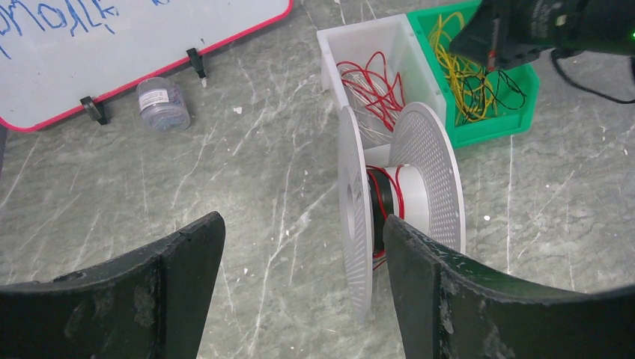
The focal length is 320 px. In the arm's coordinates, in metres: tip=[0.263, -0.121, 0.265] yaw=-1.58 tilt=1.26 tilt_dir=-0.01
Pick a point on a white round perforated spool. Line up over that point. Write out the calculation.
White round perforated spool: at (419, 147)
Where the gripper would land: (307, 272)
Gap right in the image: about 0.093 m
Gap up in the image: about 0.088 m
Image right, in the arm's axes = (cos(yaw), sin(yaw)) = (cos(-1.58), sin(-1.58)) = (-0.009, -1.000)
Image up, in the arm's axes = (-sin(yaw), cos(yaw)) = (1.000, -0.009)
Move = gap right * image right + gap up * image up = 0.093 * (-0.009, -1.000) + 0.088 * (1.000, -0.009) = (0.087, -0.094) m
Goal = tip + move = (0.263, -0.121) + (0.087, -0.094) = (0.350, -0.215) m
Length of the move = sqrt(0.087^2 + (-0.094)^2) = 0.128 m
Lined up to begin with (within 0.02 m)? 0.128 >= 0.02, so no
